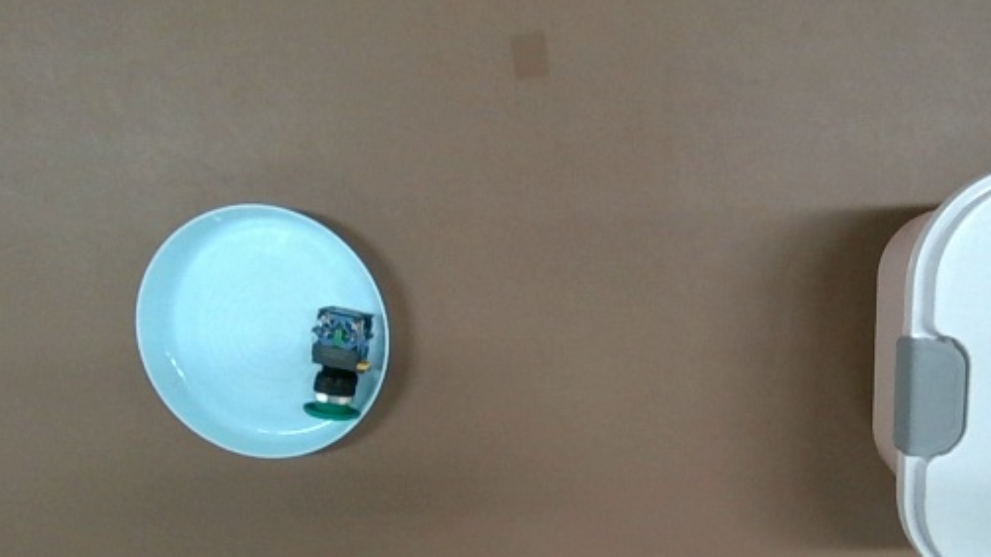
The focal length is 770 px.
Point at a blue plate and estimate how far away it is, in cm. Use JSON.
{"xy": [233, 293], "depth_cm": 56.3}
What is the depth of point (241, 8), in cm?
52.5
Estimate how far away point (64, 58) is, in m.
0.535
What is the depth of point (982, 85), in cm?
52.0
